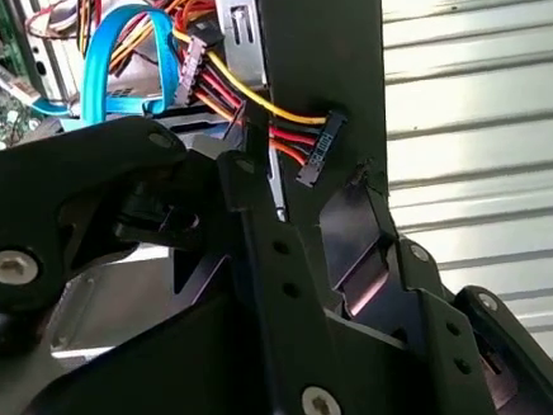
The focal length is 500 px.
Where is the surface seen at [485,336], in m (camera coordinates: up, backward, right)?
(-0.029, -0.116, 0.047)

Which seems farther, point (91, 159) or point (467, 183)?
point (467, 183)

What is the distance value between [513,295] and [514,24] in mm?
224

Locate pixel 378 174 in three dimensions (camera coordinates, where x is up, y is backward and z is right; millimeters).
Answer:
(11, -169, 34)

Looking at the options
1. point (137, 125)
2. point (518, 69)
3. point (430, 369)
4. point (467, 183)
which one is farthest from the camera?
point (467, 183)

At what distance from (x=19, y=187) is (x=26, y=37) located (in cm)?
27.8

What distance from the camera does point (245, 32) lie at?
15.7 cm

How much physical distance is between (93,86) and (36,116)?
0.640 ft

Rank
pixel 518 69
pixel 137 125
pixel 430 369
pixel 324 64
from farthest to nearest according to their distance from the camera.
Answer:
pixel 518 69
pixel 324 64
pixel 137 125
pixel 430 369

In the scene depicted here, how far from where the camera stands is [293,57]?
15.6 centimetres

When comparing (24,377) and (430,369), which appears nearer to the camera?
(24,377)

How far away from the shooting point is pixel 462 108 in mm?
349

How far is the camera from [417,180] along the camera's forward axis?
0.376m

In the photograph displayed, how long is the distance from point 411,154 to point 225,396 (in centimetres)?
32.1

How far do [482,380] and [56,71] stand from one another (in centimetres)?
31.5

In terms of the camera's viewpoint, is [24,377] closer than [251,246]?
Yes

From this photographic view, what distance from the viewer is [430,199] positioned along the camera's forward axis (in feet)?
1.261

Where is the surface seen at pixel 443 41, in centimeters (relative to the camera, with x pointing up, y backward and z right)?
(10.8, -32.7, 10.8)

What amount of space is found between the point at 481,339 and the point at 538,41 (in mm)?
281

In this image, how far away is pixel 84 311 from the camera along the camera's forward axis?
0.265m

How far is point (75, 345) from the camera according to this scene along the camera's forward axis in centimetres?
22.8

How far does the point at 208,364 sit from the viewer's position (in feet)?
0.238

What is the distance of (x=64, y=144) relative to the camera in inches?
3.65
